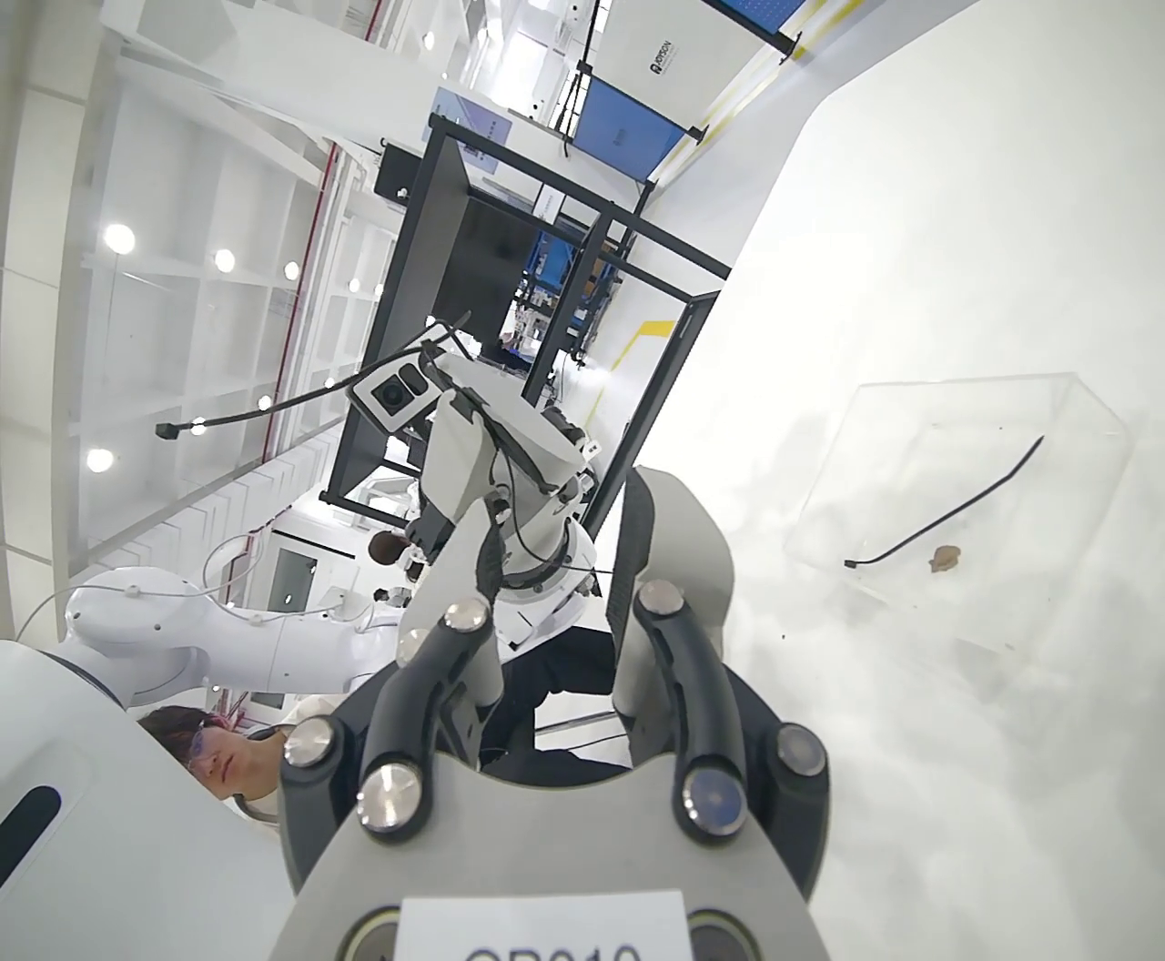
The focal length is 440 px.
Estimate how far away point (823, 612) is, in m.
0.237
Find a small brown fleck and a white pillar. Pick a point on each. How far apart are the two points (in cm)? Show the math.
Small brown fleck: at (944, 559), depth ≈ 18.6 cm
White pillar: at (280, 61), depth ≈ 206.4 cm
Offset in the image plane ≈ 261.2 cm
Depth offset = 206.4 − 18.6 = 187.8 cm
Straight-line distance = √(offset in the image plane² + depth offset²) = √(261.2² + 187.8²) = 321.7 cm
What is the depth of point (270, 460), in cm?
378.4
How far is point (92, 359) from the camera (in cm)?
233.9
